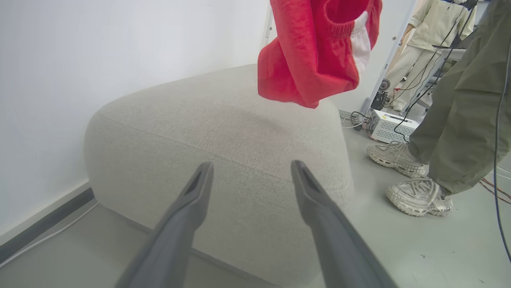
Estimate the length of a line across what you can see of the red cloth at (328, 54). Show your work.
Real size ≈ 15.9 cm
Opposite edges: (260, 54), (369, 54)
Size in the image = 369 - 260 = 109 px
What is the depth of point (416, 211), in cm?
76.3
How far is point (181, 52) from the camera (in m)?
0.75
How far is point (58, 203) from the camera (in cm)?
48.6
